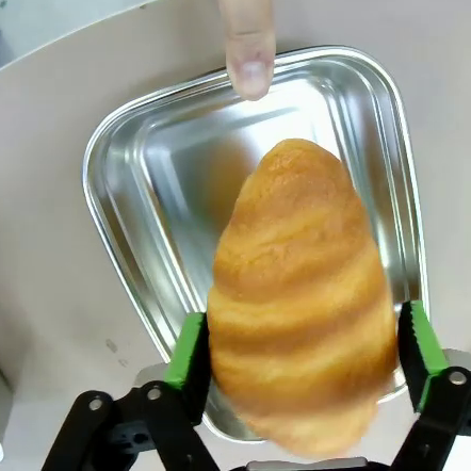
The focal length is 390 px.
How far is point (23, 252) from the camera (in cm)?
18.7
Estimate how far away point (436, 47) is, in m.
0.190
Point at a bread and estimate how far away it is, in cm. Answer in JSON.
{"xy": [297, 291], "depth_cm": 11.3}
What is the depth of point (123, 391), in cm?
23.1
